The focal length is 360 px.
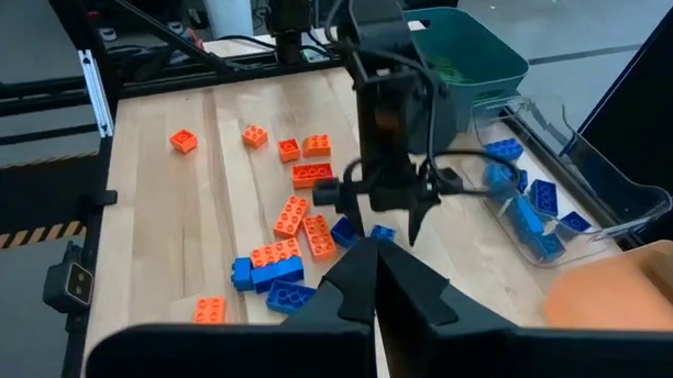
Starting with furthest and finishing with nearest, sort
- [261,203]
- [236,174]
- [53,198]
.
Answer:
[53,198]
[236,174]
[261,203]

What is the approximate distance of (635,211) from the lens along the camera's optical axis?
1.592 feet

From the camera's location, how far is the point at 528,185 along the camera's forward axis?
1.840ft

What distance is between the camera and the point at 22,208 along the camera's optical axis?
4.979 ft

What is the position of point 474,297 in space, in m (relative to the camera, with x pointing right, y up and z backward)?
(0.180, -0.141, -0.462)

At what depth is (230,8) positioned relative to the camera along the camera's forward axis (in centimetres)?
206.0

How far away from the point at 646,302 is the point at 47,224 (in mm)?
1877

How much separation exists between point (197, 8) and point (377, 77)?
9.022 feet

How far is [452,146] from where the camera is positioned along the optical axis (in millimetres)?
641

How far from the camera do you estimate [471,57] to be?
0.744m

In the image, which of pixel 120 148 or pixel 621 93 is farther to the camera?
pixel 621 93

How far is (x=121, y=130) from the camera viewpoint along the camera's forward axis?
0.654 m

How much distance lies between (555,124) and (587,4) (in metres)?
3.378

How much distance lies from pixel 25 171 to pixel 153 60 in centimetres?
138.1

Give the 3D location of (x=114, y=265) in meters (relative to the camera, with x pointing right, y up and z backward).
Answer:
(-0.297, -0.102, -0.482)

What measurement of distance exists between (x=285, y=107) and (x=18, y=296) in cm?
130.2

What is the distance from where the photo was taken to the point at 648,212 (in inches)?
18.13

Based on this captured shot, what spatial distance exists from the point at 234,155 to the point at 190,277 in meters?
0.227

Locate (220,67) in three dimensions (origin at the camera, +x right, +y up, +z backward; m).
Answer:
(-0.238, 0.249, -0.734)

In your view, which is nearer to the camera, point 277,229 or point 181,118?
point 277,229

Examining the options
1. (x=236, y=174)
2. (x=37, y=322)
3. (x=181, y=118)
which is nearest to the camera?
(x=236, y=174)

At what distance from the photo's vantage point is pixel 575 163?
576 mm

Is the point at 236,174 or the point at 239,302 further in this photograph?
the point at 236,174
